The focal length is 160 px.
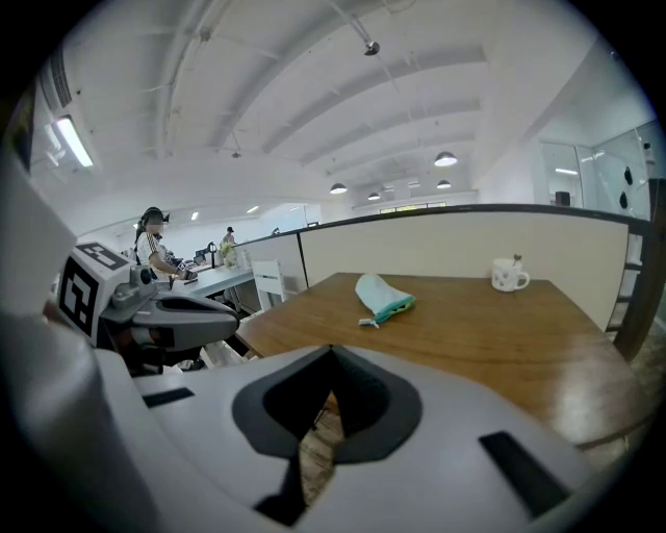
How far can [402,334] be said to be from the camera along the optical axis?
0.320 meters

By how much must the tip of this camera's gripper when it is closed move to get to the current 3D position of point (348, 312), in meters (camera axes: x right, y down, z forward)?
(0.044, 0.084, 0.346)

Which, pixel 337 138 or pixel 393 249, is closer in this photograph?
pixel 393 249

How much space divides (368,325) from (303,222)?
5.393 m

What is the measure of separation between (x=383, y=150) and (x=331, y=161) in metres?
1.653

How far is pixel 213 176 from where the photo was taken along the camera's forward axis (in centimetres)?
290.0

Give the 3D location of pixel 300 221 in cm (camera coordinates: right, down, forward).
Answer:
(-123.9, -158.9, 530.8)

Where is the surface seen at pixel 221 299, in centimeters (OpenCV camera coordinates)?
(-196.7, 56.4, 232.3)

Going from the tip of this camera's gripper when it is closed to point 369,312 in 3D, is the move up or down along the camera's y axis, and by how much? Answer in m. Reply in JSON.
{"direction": "down", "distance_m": 0.080}

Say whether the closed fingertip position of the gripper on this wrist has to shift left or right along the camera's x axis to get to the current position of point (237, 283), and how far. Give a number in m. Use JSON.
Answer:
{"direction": "left", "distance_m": 0.797}

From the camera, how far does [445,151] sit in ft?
8.805

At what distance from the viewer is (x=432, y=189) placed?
457.7 cm

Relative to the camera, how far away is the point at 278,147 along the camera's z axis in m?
3.381

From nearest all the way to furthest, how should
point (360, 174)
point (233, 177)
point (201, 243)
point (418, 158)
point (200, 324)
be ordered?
point (200, 324), point (233, 177), point (201, 243), point (418, 158), point (360, 174)

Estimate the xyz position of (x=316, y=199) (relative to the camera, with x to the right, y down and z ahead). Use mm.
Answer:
(-633, -2272, 5043)

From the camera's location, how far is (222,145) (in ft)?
8.082

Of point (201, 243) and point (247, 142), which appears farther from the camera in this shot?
point (201, 243)

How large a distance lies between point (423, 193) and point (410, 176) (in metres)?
0.747

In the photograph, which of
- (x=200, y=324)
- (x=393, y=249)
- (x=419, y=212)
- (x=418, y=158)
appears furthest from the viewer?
(x=418, y=158)

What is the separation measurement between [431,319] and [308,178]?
17.531ft

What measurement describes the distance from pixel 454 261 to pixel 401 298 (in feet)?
1.082

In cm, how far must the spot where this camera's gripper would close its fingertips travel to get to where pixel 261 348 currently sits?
32.3

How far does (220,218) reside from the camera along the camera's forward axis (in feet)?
13.239

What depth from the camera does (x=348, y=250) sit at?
0.819 metres

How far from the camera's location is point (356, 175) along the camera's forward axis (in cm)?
517.5

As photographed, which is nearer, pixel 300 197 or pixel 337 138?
pixel 337 138

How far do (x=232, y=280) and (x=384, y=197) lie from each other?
5.930 m
